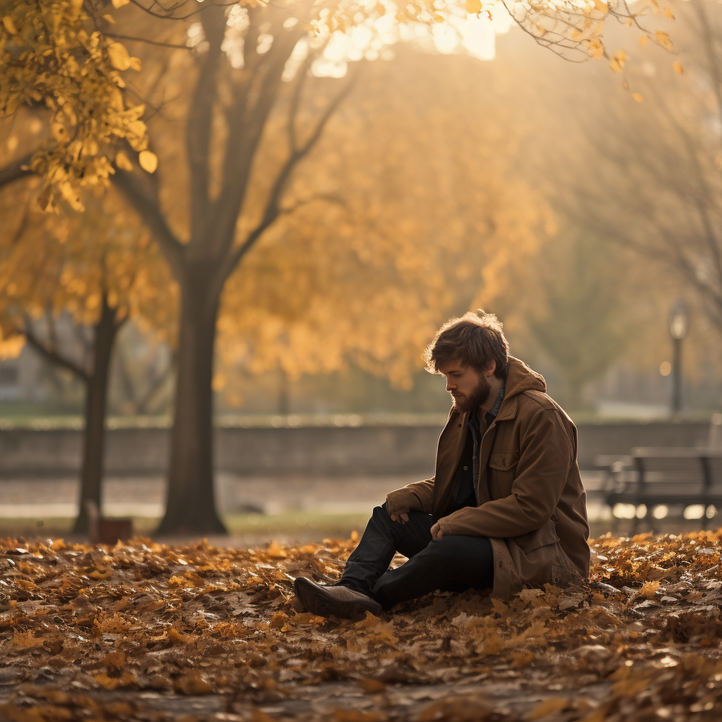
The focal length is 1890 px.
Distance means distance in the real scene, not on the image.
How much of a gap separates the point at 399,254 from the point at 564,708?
70.1 feet

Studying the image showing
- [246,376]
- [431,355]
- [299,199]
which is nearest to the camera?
[431,355]

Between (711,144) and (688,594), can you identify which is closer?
(688,594)

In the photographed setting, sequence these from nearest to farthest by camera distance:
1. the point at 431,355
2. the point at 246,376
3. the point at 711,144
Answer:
the point at 431,355, the point at 711,144, the point at 246,376

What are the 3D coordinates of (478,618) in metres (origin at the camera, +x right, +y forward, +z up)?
(0.49, 7.94, -1.08)

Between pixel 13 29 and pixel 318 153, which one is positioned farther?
pixel 318 153

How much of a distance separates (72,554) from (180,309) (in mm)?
11950

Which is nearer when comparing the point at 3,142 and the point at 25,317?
the point at 3,142

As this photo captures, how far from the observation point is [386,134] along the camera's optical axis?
26422mm

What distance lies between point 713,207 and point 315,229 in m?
7.79

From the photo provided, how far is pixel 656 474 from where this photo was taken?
77.4 feet

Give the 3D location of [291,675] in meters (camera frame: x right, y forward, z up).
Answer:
(-0.26, 6.96, -1.15)

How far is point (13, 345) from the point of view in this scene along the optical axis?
1082 inches

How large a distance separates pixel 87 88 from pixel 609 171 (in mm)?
35000

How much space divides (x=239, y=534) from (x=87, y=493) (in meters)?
3.91

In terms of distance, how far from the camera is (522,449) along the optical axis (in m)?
8.27

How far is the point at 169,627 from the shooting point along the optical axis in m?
8.66

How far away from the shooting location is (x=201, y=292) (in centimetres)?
2322

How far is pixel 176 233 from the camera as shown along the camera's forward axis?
1016 inches

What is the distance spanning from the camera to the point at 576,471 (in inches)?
335

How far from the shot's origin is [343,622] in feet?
27.5

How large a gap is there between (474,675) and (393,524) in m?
2.38

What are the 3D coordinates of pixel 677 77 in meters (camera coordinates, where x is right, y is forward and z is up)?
(5.04, 30.22, 4.52)
